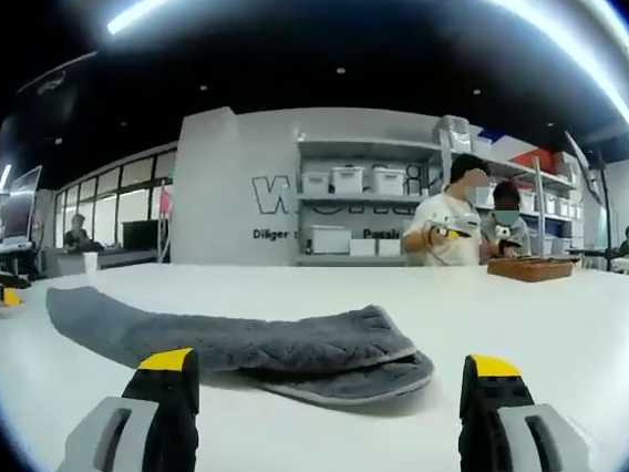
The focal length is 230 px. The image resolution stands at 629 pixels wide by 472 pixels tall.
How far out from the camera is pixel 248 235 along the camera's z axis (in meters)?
2.787

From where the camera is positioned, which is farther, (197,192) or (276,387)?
(197,192)

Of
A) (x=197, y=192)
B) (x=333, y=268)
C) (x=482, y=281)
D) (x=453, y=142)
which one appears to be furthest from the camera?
(x=197, y=192)

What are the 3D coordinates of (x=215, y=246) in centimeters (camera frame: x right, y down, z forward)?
(-125.4, 12.1, 279.0)

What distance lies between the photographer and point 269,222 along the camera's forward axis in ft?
9.107

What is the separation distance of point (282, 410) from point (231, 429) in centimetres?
4.4

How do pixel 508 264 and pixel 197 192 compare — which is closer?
pixel 508 264

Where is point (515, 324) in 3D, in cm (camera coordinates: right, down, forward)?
(31.3, 13.2, 24.6)

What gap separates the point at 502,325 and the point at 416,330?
14.6 cm

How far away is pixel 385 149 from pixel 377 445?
8.332 feet

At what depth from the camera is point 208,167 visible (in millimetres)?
2768

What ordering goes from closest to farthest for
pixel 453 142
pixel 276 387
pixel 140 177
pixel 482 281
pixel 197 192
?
pixel 276 387
pixel 482 281
pixel 453 142
pixel 197 192
pixel 140 177

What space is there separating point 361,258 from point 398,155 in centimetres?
129.7

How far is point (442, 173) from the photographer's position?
2619 mm

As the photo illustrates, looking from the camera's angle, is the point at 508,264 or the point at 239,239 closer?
the point at 508,264

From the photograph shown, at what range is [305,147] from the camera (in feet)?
7.567

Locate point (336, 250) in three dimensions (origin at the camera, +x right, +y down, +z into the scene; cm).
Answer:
(21.5, 14.9, 233.2)

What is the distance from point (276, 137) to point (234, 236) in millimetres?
1348

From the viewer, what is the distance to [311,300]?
1.564ft

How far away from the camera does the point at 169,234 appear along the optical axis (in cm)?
258.2

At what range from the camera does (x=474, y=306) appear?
0.369 meters

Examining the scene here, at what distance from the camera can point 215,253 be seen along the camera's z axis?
2.791 metres

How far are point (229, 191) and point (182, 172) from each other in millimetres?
801
